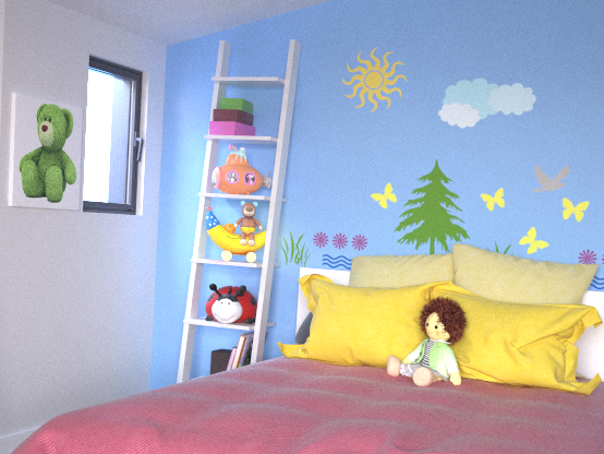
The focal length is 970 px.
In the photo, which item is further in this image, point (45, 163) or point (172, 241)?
point (172, 241)

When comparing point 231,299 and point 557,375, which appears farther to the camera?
point 231,299

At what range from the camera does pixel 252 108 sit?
4.69 m

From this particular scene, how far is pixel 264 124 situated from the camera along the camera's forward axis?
4.68 m

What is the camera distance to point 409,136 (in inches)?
174

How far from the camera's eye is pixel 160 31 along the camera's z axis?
4634 mm

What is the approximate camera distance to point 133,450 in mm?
2507

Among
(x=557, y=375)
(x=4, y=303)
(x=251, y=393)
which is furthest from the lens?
(x=4, y=303)

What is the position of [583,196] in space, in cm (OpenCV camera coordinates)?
(119, -12, 411)

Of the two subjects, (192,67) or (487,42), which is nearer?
(487,42)

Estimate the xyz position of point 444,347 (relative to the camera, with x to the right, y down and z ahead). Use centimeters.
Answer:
(52, 44, 349)

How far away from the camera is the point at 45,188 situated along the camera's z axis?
4.02 metres

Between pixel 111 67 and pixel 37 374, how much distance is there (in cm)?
146

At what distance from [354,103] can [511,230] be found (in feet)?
3.07

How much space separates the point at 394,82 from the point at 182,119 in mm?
1095

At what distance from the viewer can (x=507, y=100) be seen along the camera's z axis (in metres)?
4.24

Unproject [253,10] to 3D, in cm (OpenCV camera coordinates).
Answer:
(-22, -99, 454)

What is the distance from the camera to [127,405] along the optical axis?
2.77 m

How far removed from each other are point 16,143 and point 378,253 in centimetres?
166

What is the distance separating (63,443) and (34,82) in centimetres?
186

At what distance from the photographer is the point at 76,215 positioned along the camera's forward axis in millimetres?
4258

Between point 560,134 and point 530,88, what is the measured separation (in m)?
0.24

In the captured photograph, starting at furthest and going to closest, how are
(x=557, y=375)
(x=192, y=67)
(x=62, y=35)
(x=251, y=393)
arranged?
(x=192, y=67)
(x=62, y=35)
(x=557, y=375)
(x=251, y=393)
